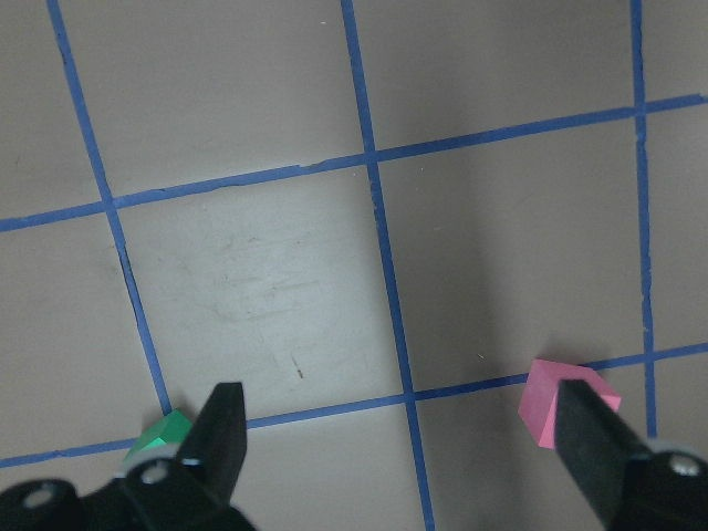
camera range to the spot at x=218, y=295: 48.7 centimeters
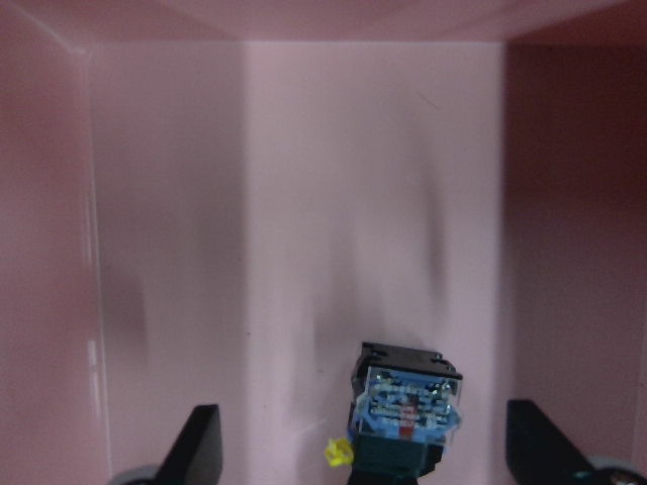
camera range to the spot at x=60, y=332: 16.5 centimeters
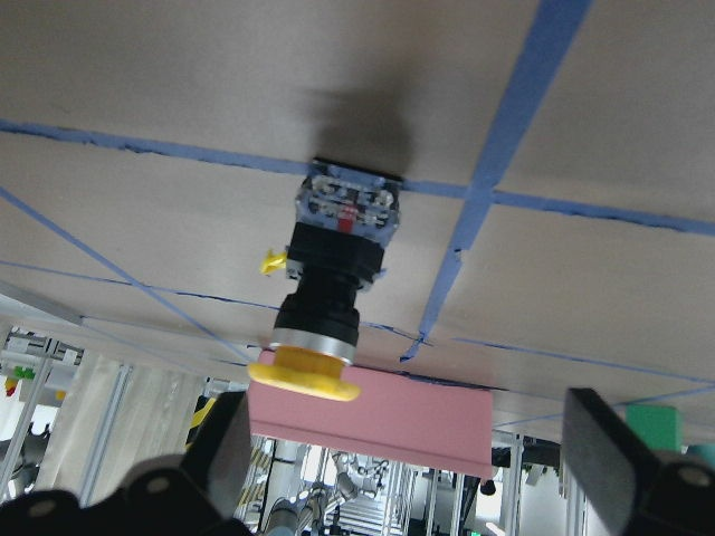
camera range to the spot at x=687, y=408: 52.7 centimeters
